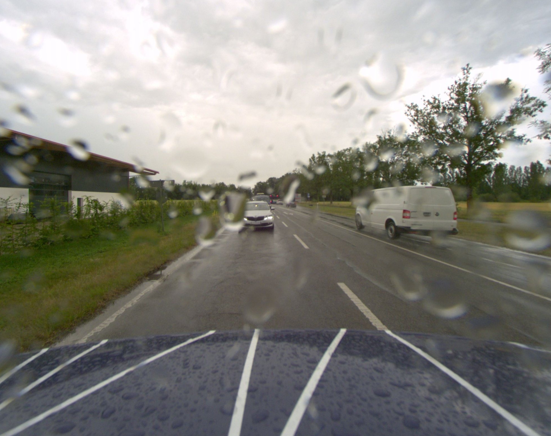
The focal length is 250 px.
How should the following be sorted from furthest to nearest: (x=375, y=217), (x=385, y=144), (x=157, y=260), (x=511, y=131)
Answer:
(x=385, y=144) → (x=511, y=131) → (x=375, y=217) → (x=157, y=260)

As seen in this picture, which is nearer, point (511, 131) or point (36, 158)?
point (511, 131)

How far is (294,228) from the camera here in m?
13.8

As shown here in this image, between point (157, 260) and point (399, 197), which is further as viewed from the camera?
point (399, 197)

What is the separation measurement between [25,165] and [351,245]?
105 feet

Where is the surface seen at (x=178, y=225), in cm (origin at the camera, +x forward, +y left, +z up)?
(1835, 719, -55)

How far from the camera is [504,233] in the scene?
13227mm

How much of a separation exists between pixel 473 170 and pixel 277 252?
78.7 feet

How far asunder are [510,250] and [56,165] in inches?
1526

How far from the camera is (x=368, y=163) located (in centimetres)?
3444

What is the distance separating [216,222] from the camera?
16539 mm

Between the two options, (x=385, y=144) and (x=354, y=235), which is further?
(x=385, y=144)

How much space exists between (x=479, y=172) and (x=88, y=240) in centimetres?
2736

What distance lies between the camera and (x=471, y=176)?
21.8 m

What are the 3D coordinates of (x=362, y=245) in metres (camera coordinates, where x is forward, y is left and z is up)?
(8.99, -2.92, -0.91)

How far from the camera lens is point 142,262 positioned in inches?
250

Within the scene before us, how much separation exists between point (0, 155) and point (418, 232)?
3284cm

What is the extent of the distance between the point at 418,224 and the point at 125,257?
30.3 feet

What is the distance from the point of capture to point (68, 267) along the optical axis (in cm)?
731

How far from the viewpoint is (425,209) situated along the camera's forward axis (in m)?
7.71

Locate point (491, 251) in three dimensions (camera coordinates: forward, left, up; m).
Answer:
(7.61, -5.96, -0.91)

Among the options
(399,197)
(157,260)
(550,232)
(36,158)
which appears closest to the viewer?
(157,260)

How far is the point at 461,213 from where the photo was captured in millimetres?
7544
